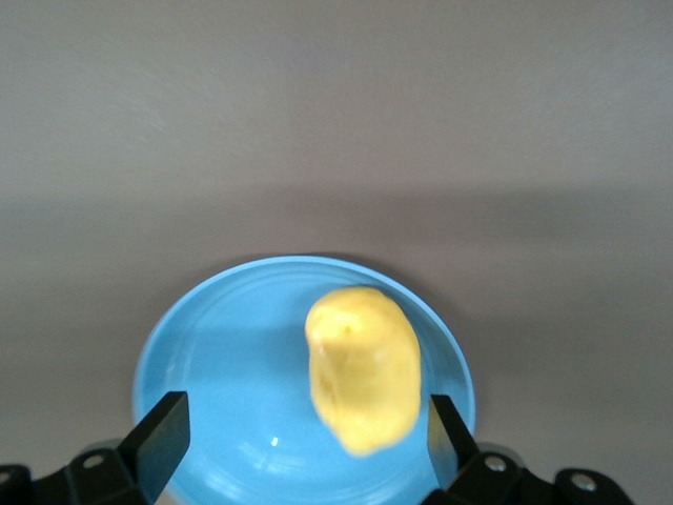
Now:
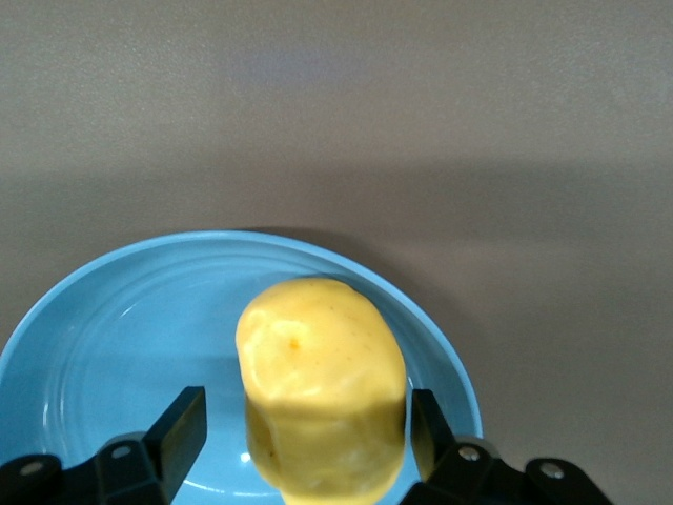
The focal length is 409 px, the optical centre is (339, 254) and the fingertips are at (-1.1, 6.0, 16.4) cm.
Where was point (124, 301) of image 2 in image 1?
[230, 298]
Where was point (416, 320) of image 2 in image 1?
[429, 318]
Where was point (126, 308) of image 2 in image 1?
[232, 302]
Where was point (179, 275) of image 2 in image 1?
[267, 283]
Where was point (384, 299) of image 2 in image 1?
[406, 302]
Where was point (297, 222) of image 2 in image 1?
[346, 247]
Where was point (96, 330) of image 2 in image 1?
[211, 315]
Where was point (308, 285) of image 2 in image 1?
[356, 292]
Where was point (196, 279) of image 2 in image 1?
[278, 286]
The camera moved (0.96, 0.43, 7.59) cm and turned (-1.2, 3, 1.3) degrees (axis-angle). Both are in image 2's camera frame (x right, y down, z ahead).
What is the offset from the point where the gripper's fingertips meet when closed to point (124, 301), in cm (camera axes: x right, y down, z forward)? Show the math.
In image 1: (230, 298)
Lens distortion: small
With the camera's turn undone = (230, 298) rotated by (1.2, -3, -1.3) degrees = (208, 293)
Shift in x = 208 - 124 = 84 px
Pixels from centre = 208 - 339 = -131 px
Depth = (focal length × move right - pixels from centre × move ahead) / shift = (409 × 0.96 - (-131) × 7.59) / 84 = (392.64 - (-994.29)) / 84 = 1386.93 / 84 = 16.5 cm
Right of the camera = (x - centre x) × depth / focal length = (124 - 339) × 16.5 / 409 = -8.7 cm
Down from the camera = (y - centre y) × depth / focal length = (301 - 254) × 16.5 / 409 = 1.9 cm
Offset = (right, down, depth) - fingertips = (-8.7, 1.9, 16.5) - (-1.1, 6.0, 16.4) = (-7.6, -4.1, 0.1) cm
If I closed now, would that point be between the fingertips? no
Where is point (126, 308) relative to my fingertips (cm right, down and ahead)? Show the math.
In image 1: (232, 302)
Lens distortion: small
With the camera's turn undone = (232, 302) rotated by (1.2, -3, -1.3) degrees = (210, 297)
Shift in x = 210 - 126 = 84 px
Pixels from centre = 210 - 339 = -129 px
Depth = (focal length × move right - pixels from centre × move ahead) / shift = (409 × 0.96 - (-129) × 7.59) / 84 = (392.64 - (-979.11)) / 84 = 1371.75 / 84 = 16.3 cm
Right of the camera = (x - centre x) × depth / focal length = (126 - 339) × 16.3 / 409 = -8.5 cm
Down from the camera = (y - centre y) × depth / focal length = (308 - 254) × 16.3 / 409 = 2.2 cm
Offset = (right, down, depth) - fingertips = (-8.5, 2.2, 16.3) - (-1.1, 6.0, 16.4) = (-7.4, -3.8, -0.1) cm
If I closed now, would that point be between the fingertips? no
